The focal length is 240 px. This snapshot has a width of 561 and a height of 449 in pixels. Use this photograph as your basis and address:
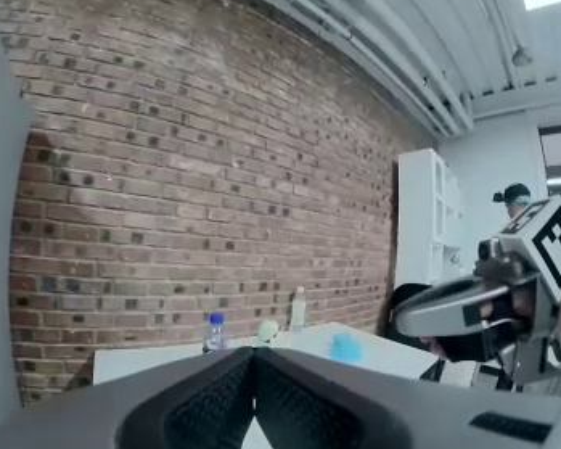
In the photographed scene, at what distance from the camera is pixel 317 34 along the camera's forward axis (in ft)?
4.46

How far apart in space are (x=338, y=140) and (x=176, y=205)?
1017mm

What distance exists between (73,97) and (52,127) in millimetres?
128

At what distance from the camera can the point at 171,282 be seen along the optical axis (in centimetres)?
79.7

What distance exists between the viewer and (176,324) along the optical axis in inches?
31.55

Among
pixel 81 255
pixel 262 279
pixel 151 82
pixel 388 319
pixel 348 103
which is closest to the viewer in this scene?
pixel 81 255

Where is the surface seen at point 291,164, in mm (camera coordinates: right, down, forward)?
(57, -288, 1166)

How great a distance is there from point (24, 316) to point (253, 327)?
0.87m

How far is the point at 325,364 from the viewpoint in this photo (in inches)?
3.81

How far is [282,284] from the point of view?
111.7 centimetres

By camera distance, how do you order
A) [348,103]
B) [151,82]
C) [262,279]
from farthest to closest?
1. [348,103]
2. [262,279]
3. [151,82]

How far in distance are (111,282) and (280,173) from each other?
832 millimetres

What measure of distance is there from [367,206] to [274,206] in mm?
762

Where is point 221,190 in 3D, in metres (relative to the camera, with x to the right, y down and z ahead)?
(-0.232, -0.135, 0.930)

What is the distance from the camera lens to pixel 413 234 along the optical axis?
160.5cm

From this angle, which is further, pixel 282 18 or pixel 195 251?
pixel 282 18

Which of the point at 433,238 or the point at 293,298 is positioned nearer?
the point at 293,298

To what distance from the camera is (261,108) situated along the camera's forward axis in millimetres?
1061

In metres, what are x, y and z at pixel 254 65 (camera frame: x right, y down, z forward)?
(-0.104, -0.762, 1.045)

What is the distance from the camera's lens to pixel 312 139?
1.26m

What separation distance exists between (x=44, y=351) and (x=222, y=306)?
0.67m

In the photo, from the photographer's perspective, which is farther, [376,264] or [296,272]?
[376,264]

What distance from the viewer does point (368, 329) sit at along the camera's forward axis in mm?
1598
